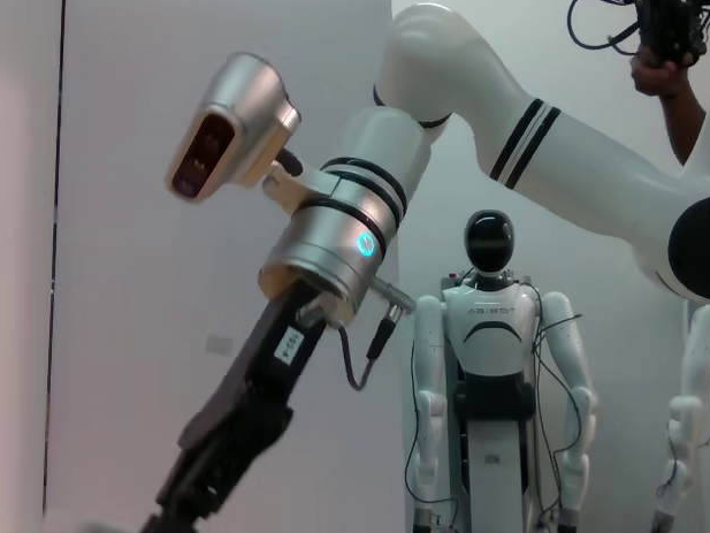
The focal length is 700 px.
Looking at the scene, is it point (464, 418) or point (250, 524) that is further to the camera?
point (464, 418)

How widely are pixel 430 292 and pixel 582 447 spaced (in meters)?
0.827

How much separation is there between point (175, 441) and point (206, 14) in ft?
1.645

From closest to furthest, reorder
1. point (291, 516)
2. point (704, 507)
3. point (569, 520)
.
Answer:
point (291, 516)
point (569, 520)
point (704, 507)

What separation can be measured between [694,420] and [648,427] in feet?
1.652

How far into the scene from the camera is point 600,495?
8.973ft

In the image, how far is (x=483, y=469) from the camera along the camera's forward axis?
2504mm

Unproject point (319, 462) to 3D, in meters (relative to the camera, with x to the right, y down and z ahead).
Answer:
(-0.039, 0.214, 0.767)

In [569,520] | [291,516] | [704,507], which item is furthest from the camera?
[704,507]

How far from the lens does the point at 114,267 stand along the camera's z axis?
0.819 metres

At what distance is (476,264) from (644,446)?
1129 mm

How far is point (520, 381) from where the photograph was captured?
2360mm

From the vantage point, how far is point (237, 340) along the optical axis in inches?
31.22

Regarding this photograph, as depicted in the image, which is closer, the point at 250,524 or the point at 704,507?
the point at 250,524

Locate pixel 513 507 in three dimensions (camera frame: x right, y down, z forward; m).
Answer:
(0.553, 0.840, 2.468)

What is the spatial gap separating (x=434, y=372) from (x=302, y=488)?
162.4 centimetres

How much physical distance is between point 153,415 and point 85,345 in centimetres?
11.4

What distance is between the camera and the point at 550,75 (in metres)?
2.807

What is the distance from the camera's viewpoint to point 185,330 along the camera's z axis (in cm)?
80.0

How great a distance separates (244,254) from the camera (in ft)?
2.637

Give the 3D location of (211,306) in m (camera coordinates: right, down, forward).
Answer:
(-0.165, 0.046, 0.801)

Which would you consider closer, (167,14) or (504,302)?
(167,14)

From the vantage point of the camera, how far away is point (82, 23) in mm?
860
